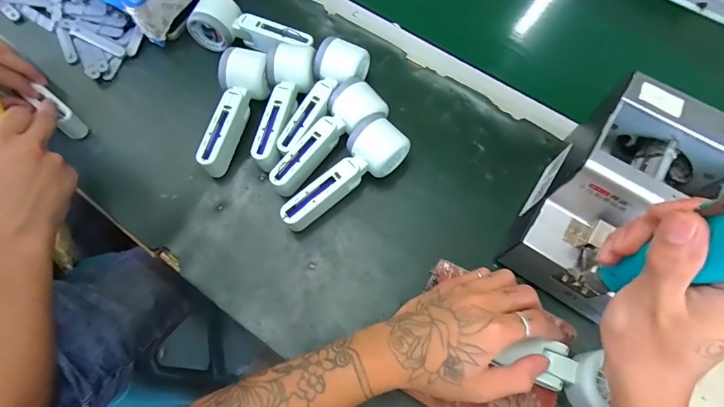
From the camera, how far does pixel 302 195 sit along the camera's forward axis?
16.73 inches

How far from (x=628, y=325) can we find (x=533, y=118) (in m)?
0.321

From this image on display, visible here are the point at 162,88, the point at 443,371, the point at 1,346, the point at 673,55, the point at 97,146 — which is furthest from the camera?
the point at 673,55

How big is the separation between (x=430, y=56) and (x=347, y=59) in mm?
139

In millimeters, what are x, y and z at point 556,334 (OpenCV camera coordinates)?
(172, 116, 343)

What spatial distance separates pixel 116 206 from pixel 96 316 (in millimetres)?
208

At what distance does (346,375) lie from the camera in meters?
0.319

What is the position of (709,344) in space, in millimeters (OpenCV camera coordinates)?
(198, 81, 220)

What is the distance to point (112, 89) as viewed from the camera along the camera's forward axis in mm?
545

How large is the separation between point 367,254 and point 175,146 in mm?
326

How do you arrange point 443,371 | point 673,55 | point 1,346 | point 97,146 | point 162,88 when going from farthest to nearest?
point 673,55
point 162,88
point 97,146
point 1,346
point 443,371

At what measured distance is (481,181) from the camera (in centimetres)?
47.8

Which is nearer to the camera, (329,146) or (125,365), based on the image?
(329,146)

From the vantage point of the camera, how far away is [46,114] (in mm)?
427

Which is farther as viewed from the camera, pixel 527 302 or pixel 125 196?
pixel 125 196

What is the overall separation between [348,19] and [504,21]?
5.538ft

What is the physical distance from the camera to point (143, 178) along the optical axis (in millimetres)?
522

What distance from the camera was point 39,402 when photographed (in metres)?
0.388

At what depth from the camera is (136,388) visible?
69.7cm

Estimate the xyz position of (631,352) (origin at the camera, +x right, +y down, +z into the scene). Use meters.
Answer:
(0.173, 0.095, 0.247)

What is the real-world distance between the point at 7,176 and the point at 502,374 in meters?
0.489

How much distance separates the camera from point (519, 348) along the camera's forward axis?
0.342 metres
